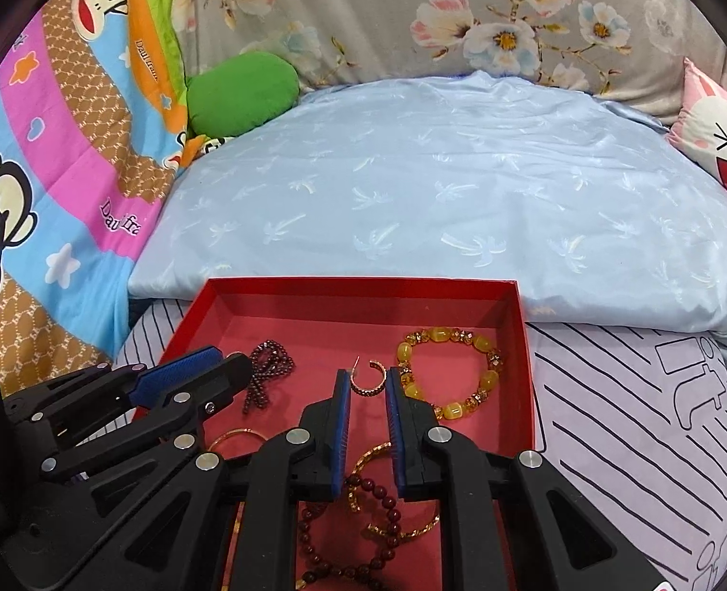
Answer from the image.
Looking at this photo, would you say point (461, 210) is nearer to the camera than point (536, 295)? (yes/no)
Answer:
no
Is point (354, 556) more distant from the camera than 5.9 cm? (yes/no)
Answer:
yes
Give me the range from the camera to point (536, 219). Roughly is fine.
Answer:
22 cm
What's the camera's distance to point (440, 461)? Roughly is fine.
Answer:
7 cm
Report the point-to-point distance between point (440, 461) and point (536, 219). Roughly is fine.
Answer:
23 cm
